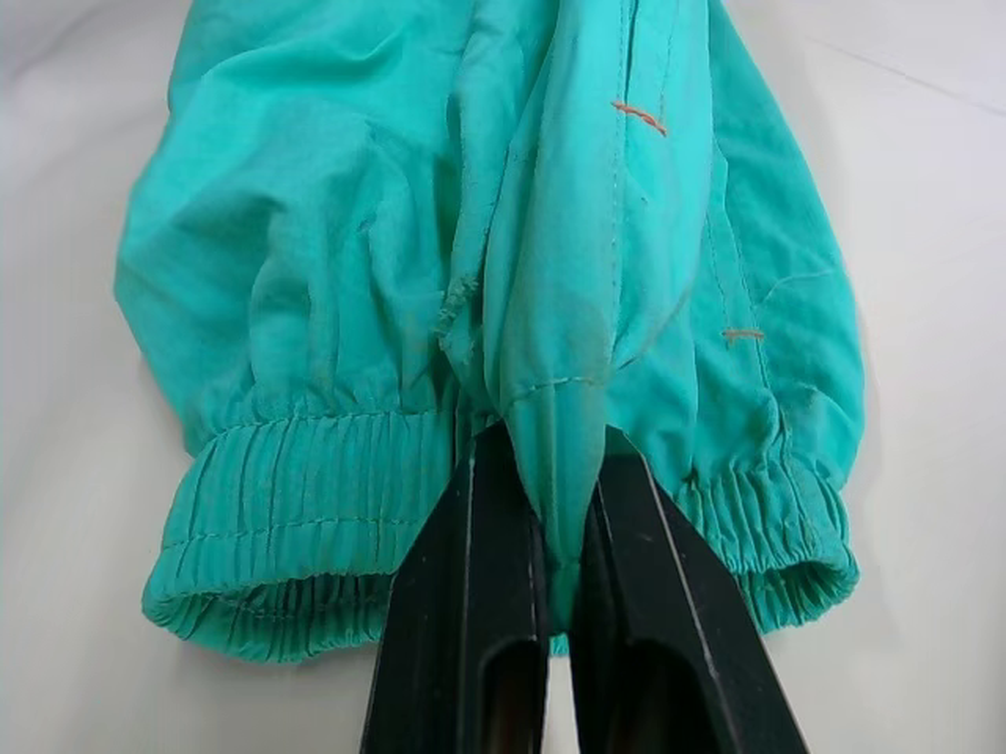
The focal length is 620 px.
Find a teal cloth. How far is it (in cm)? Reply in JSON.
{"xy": [428, 220], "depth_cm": 13.0}
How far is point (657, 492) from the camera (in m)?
0.068
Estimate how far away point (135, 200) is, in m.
0.142
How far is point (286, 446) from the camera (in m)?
0.104
